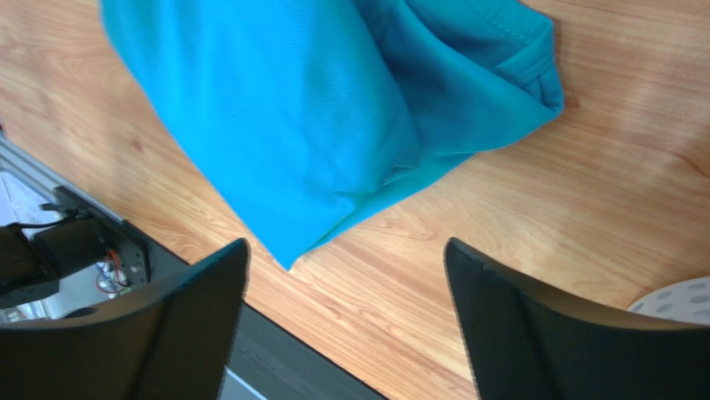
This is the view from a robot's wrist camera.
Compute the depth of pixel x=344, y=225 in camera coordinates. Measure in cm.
23.7 cm
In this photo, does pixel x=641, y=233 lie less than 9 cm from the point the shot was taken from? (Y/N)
N
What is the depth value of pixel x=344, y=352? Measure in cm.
30.6 cm
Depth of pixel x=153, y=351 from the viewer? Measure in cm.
7.6 cm
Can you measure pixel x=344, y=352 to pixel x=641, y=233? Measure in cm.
23.1 cm
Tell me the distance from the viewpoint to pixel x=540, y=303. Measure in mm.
77 mm
